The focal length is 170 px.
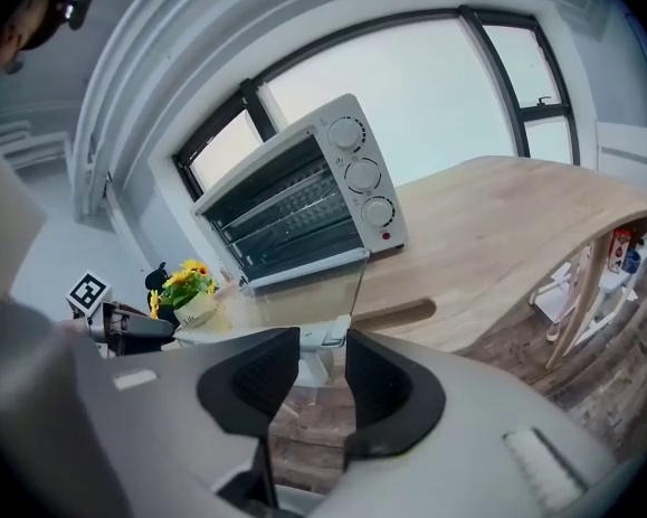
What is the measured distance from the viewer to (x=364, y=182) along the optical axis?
0.714ft

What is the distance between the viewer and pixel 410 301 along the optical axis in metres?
0.199

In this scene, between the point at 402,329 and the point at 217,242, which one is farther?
the point at 217,242

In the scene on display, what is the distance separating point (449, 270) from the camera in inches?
7.98

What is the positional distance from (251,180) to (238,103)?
1130mm

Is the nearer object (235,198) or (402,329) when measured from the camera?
(402,329)

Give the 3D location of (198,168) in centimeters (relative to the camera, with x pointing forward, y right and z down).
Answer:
(110.9, -106.9, -75.1)

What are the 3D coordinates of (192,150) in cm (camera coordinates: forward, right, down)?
(99.9, -107.5, -86.5)

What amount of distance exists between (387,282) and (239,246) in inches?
13.91

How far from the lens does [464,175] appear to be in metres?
0.459

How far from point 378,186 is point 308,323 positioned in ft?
0.763

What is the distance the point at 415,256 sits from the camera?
26.4 cm

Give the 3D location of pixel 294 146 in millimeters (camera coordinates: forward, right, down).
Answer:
(230, -46, -178)

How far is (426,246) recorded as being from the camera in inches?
10.60

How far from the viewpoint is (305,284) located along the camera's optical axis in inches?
13.97

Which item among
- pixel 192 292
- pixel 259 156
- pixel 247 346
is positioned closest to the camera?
pixel 247 346

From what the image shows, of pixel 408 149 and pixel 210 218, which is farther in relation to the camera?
pixel 408 149

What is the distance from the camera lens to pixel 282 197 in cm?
30.0

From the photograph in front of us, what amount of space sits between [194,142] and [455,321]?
173.8cm

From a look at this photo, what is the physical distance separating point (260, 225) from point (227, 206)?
3.60 inches

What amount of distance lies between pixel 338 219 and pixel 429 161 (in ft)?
2.986

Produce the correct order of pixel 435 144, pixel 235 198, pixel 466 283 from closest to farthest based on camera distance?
pixel 466 283 → pixel 235 198 → pixel 435 144

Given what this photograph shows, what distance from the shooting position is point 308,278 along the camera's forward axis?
0.372 meters
